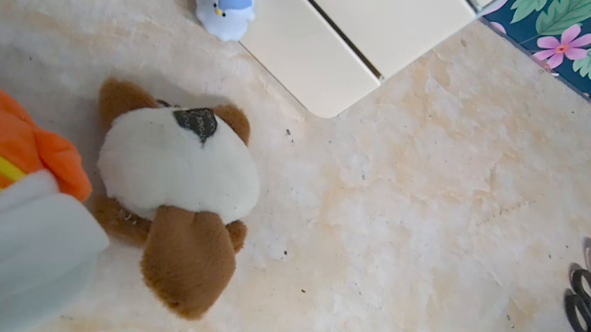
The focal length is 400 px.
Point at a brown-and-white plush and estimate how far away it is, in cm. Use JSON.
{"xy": [176, 162], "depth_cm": 16.7}
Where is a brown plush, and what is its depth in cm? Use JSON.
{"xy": [188, 243], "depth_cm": 16.2}
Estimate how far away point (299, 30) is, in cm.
21.2
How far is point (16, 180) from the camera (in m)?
0.122
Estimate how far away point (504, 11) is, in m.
0.423
